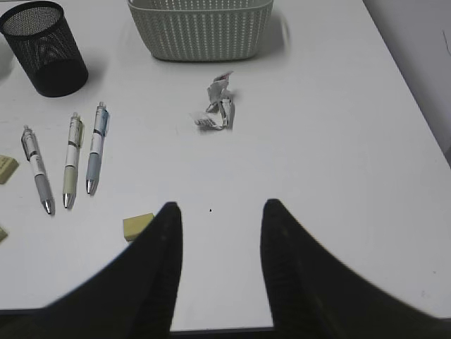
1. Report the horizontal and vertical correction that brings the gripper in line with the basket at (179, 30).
5.3 centimetres left, then 3.4 centimetres up
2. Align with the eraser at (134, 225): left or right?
left
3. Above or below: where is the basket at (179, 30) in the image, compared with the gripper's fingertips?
above
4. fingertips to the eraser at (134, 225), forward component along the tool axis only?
about 19.9 centimetres
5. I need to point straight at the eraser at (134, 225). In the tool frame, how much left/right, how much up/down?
8.9 centimetres left, then 13.9 centimetres down
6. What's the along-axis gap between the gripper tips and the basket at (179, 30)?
about 41.0 centimetres
